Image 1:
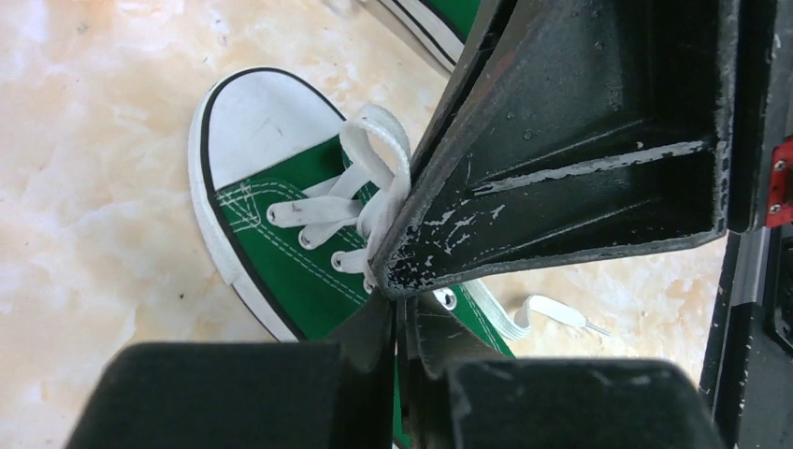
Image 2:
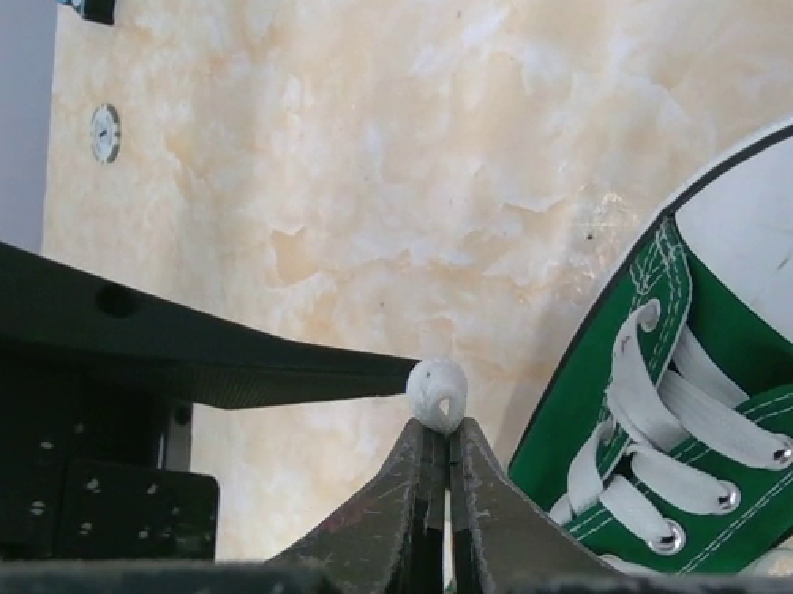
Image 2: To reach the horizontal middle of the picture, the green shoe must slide left.
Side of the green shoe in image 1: left.
